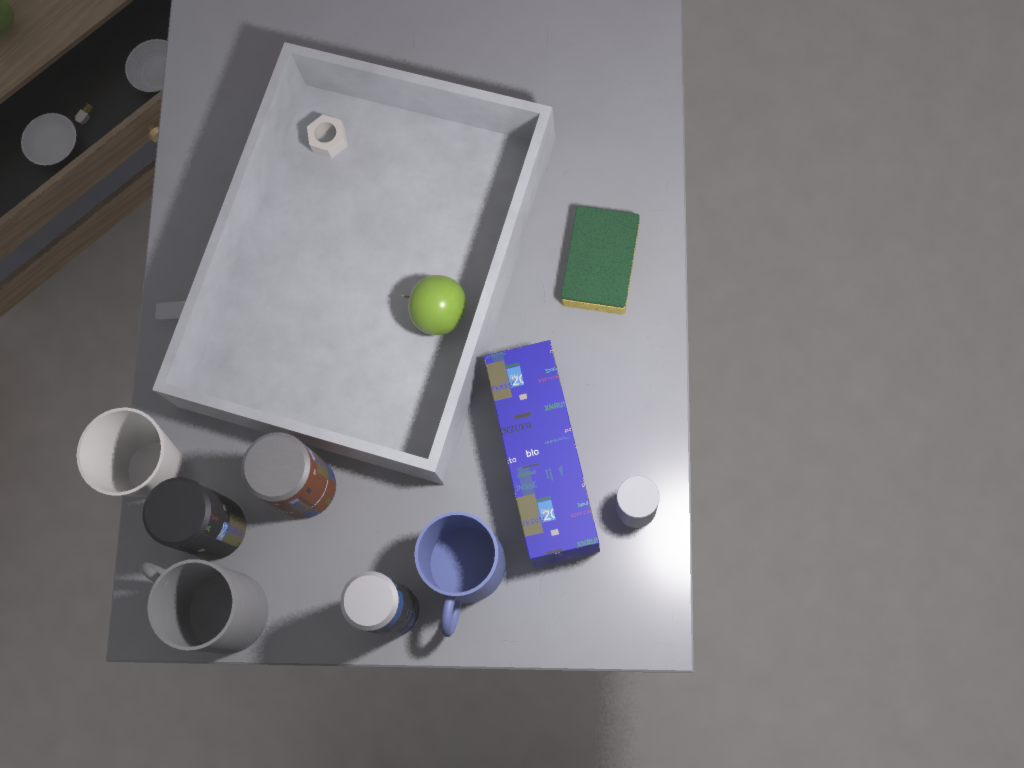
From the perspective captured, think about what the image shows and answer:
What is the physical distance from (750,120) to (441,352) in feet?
4.199

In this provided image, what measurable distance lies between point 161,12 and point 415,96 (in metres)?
0.970

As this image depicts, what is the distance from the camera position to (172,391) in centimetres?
121.7

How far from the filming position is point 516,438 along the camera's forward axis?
3.876 feet

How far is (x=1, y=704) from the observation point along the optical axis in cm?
217.5

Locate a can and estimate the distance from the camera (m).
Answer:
[193, 519], 1.134 m

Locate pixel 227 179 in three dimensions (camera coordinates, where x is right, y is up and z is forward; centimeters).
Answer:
(-31.7, 22.8, 135.3)

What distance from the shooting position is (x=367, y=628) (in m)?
1.087

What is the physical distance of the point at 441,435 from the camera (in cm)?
118.4

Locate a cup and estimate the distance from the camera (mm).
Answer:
(126, 454), 1266 mm

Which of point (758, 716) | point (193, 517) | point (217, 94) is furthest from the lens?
point (758, 716)

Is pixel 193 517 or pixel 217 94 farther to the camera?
pixel 217 94

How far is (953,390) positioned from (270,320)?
137.3 cm

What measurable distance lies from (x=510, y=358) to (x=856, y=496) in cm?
115.0

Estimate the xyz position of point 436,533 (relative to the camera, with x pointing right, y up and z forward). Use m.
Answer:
(-0.074, -0.147, 1.197)

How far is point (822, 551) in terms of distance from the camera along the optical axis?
2131 mm

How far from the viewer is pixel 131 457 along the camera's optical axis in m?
1.276

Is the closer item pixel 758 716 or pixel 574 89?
pixel 574 89

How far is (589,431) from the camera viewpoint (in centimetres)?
125.1
